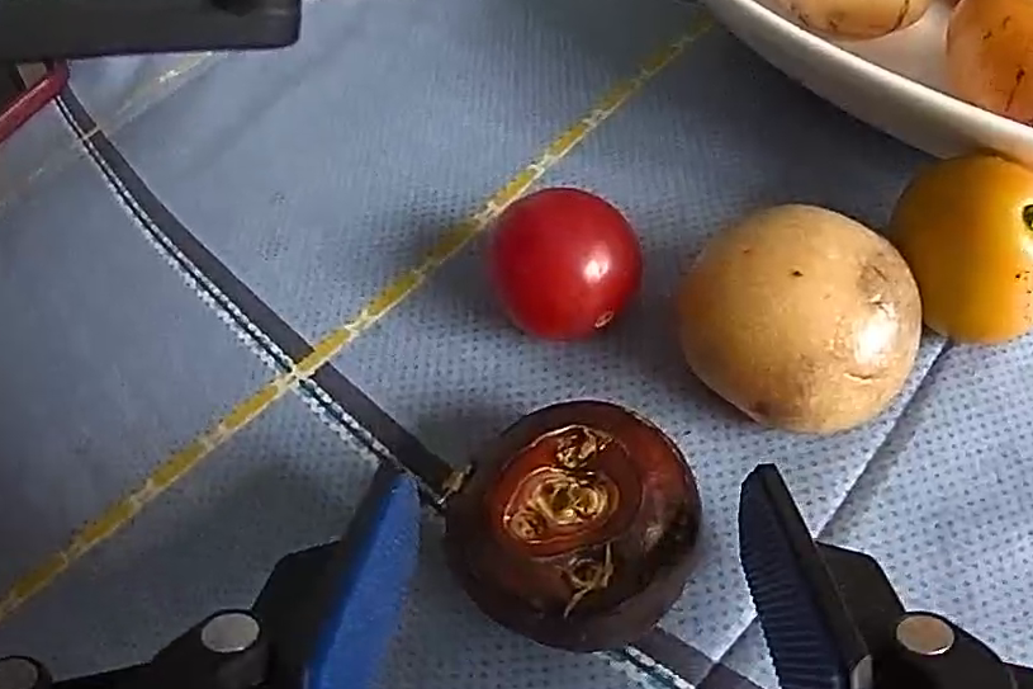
**Question:** What horizontal direction, left or right, takes the red tomato at (563,262) to the yellow fruit at (981,248) in this picture?
**Answer:** right

**Question:** The red tomato at (563,262) is the destination. Which way should the tan fruit at (799,316) be pushed: left or right?
**Answer:** left

**Question:** Which way along the image's horizontal axis does the dark brown fruit at (573,539) need to go to meet the tan fruit at (799,316)? Reply with left or right.
**Answer:** right

**Question:** Is the tan fruit at (799,316) wider than 5.5 cm in width?
**Answer:** no

**Question:** Assess: is the red tomato at (563,262) too wide for a finger spread of 4.5 cm?
**Answer:** no

